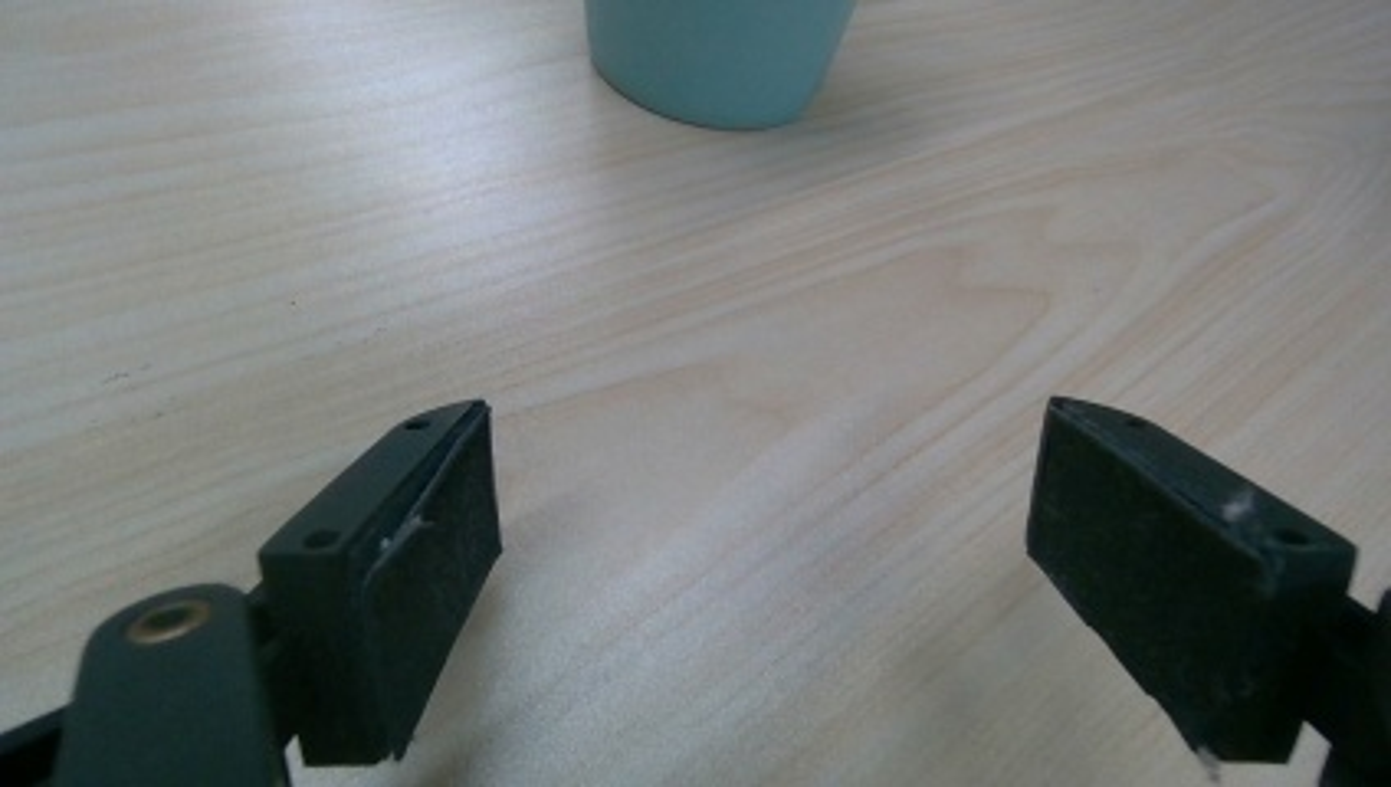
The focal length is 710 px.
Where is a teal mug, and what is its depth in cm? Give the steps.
Position in the image: (723, 60)
Opposite edges: (595, 63), (828, 63)
Size in the image = 828 − 595 = 233 px
True size ≈ 6.2 cm
Depth = focal length × true size ÷ size in the image = 710 × 6.2 ÷ 233 = 18.9 cm
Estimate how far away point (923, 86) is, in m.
0.22
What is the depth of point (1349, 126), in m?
0.26
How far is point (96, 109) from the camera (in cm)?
15.6
